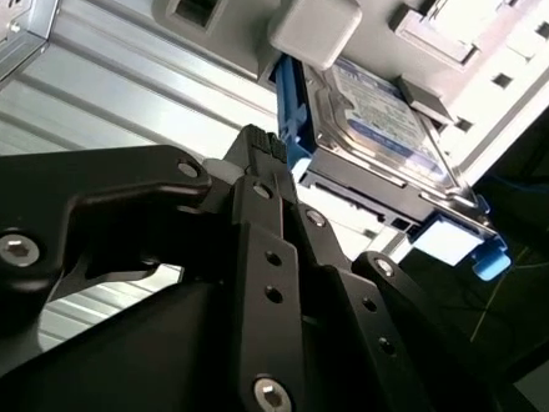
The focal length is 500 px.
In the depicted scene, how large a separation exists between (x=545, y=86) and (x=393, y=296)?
318mm

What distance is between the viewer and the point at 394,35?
0.33 metres

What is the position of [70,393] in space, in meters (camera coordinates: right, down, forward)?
(-0.025, 0.023, 0.059)

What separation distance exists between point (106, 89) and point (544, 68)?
312mm

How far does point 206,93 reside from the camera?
1.183 feet

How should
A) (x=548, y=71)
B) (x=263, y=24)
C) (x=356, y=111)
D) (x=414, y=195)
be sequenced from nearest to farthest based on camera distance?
1. (x=414, y=195)
2. (x=356, y=111)
3. (x=263, y=24)
4. (x=548, y=71)

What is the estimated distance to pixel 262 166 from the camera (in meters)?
0.14

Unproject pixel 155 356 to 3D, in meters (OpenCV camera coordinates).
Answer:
(-0.017, 0.022, 0.071)

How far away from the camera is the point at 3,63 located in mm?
274

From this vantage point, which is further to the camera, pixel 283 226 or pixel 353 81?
pixel 353 81

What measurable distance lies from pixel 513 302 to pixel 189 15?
5.344 ft

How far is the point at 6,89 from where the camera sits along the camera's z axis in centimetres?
35.2

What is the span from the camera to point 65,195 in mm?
84

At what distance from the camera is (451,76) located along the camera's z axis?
1.158 feet

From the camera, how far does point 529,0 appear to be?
322 millimetres

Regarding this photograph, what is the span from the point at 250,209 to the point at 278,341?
4.3cm

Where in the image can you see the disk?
(378,117)

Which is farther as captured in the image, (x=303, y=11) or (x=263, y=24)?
(x=263, y=24)
